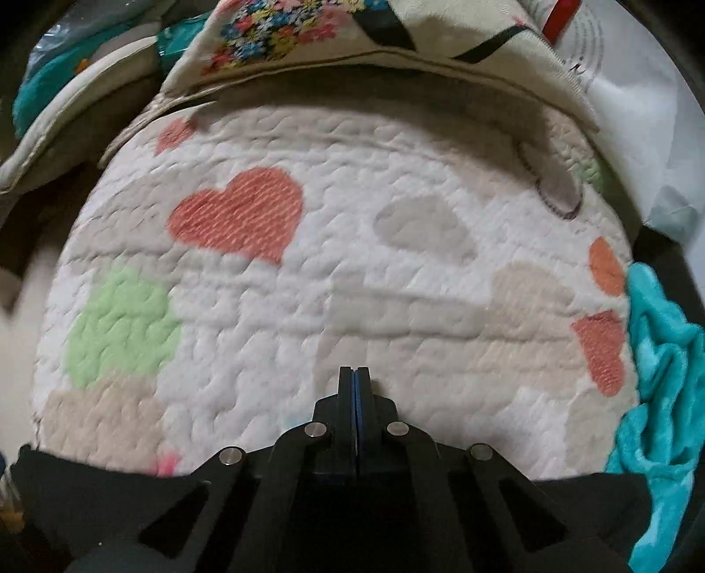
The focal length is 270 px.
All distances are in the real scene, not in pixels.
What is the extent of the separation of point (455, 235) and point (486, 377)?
9.8 cm

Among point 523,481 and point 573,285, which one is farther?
point 573,285

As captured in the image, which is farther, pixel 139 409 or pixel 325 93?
pixel 325 93

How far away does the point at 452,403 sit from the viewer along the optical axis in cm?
13.9

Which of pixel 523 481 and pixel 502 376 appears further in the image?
pixel 502 376

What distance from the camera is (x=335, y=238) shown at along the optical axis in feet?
0.53

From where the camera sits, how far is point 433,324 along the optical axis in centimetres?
15.2

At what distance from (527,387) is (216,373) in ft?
0.62

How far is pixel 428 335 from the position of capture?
15.0 centimetres

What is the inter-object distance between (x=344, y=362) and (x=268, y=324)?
45mm

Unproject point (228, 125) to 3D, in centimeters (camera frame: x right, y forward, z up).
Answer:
(-10.3, 17.8, 15.2)

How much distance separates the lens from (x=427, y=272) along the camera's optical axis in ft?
0.53

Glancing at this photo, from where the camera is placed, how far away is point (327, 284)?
15.1 centimetres

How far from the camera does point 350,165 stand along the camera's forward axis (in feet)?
0.60

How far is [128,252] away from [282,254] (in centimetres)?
11.3

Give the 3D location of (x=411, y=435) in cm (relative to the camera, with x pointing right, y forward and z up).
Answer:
(1.9, 7.5, -4.1)

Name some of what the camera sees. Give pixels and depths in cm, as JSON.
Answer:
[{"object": "quilt", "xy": [353, 272], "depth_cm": 15.5}]

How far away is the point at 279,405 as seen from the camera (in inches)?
4.96
